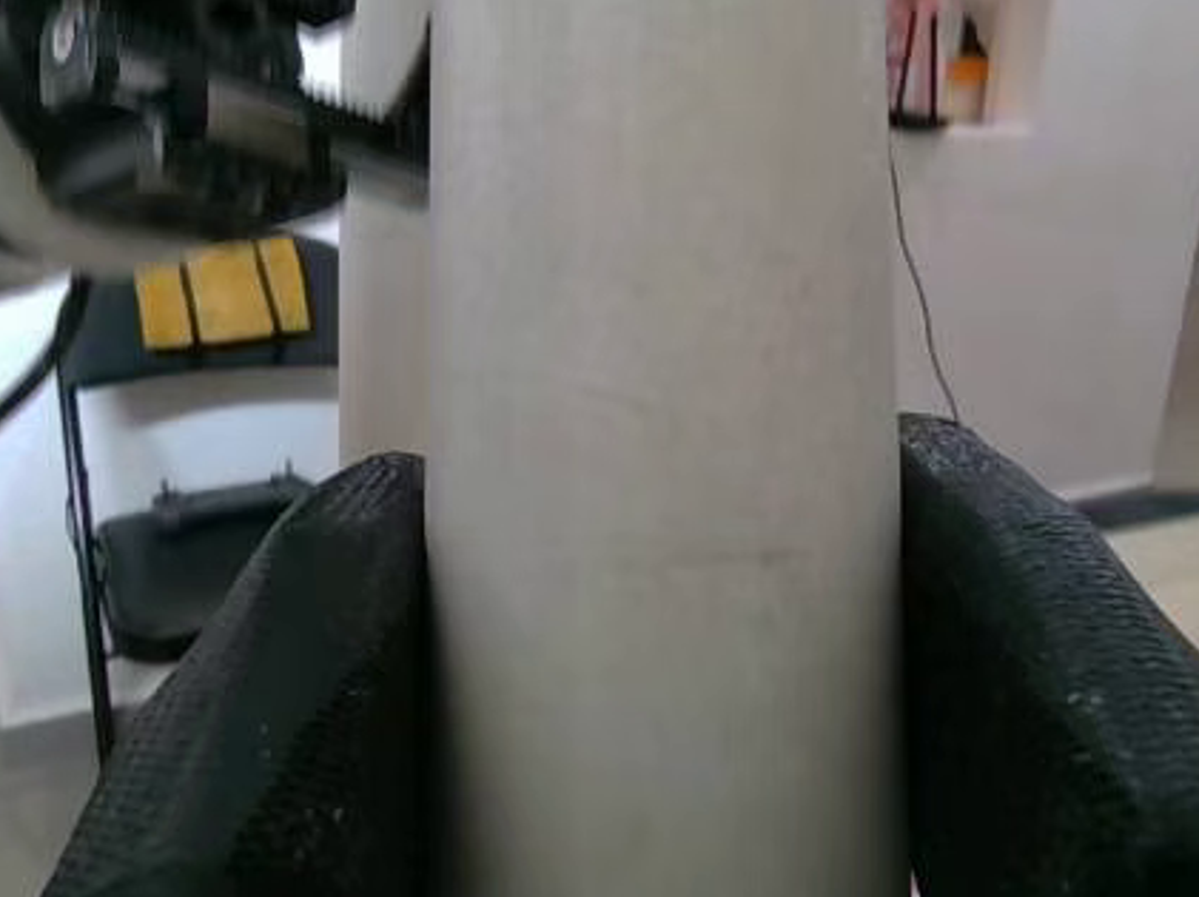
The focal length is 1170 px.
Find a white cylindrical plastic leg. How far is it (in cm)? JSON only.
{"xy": [667, 861], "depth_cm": 7.2}
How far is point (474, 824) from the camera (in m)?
0.08
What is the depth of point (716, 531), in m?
0.07
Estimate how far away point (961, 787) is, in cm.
7.1
